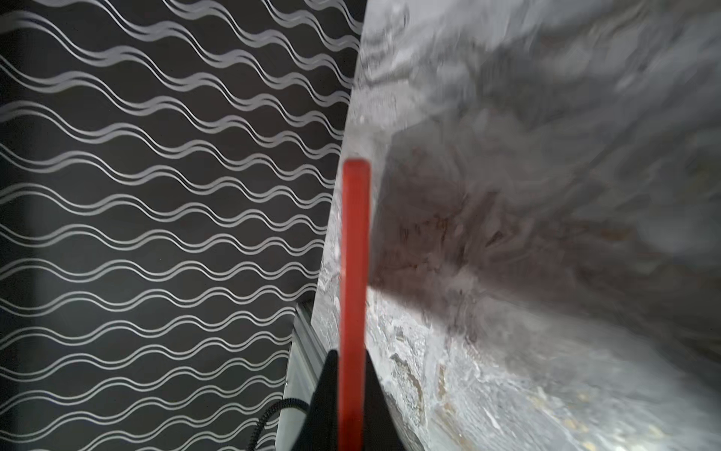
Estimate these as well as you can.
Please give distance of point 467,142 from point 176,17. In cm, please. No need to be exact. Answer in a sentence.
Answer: Measured in 3D, the distance from point 467,142 to point 176,17 is 38 centimetres.
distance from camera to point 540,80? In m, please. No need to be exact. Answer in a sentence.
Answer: The depth of point 540,80 is 0.15 metres.
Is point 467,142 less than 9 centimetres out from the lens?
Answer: no
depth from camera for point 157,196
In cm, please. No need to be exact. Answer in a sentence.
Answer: Point 157,196 has a depth from the camera of 34 centimetres.
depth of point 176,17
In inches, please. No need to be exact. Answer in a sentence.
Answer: From the viewpoint of this photo, point 176,17 is 12 inches away.
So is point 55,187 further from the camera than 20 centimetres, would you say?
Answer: yes
